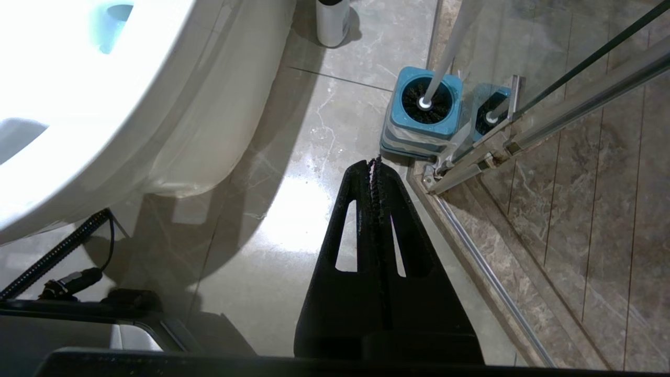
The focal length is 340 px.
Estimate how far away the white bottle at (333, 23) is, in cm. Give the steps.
True size ~ 6.3 cm
Edge pixels: (316, 23), (348, 23)
Apparent size = 348 - 316 = 32 px
Distance = focal length * true size / apparent size = 340 * 6.3 / 32 = 66.9 cm
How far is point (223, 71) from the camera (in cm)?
44.2
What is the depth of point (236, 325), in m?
0.617
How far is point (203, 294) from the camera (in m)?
0.626
